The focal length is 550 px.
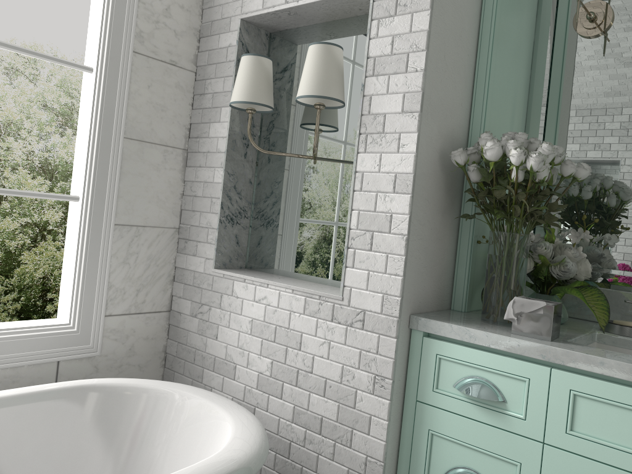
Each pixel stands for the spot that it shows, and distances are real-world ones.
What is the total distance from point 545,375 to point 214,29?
76.4 inches

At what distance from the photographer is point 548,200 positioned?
1791 mm

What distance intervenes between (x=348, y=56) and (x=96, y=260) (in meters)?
1.32

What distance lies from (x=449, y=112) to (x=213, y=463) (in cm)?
135

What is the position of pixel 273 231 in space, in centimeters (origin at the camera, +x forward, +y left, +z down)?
(240, 19, 8)

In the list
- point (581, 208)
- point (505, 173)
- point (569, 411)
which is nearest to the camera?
point (569, 411)

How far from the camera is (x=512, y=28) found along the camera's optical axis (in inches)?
84.5

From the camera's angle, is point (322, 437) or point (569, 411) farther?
point (322, 437)

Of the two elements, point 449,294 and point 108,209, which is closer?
point 449,294

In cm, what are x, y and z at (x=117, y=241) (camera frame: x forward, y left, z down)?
(231, 84, 11)

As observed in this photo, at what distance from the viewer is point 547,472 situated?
1513mm

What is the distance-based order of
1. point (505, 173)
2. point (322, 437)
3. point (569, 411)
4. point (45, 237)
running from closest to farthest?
point (569, 411) < point (505, 173) < point (322, 437) < point (45, 237)

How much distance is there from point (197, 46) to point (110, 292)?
1.18m

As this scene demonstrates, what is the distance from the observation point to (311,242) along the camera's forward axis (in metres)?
2.26

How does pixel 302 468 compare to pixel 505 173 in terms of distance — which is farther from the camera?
pixel 302 468

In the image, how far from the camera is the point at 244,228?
2474 mm

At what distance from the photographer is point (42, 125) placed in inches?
274

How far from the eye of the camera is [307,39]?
7.73 ft

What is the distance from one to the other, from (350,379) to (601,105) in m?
1.44

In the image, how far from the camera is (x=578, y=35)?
7.31ft

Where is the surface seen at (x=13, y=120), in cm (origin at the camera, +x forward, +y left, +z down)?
(670, 370, -114)

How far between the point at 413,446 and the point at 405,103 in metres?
1.12

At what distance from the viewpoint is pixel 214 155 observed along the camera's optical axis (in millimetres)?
2416
